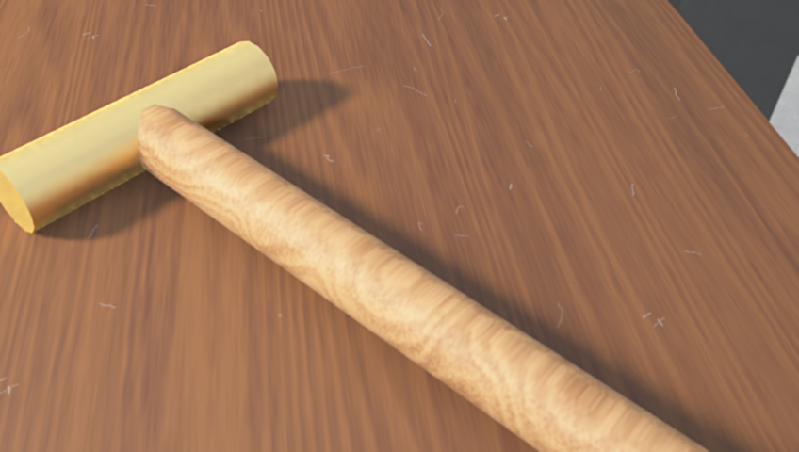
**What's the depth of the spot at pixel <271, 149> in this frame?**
31.3 cm

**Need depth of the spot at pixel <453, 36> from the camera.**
38.3 cm

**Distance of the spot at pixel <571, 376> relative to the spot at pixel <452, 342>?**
3.3 cm

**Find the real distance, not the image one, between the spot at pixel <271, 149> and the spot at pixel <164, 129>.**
4.7 cm

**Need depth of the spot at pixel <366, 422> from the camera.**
22.4 cm

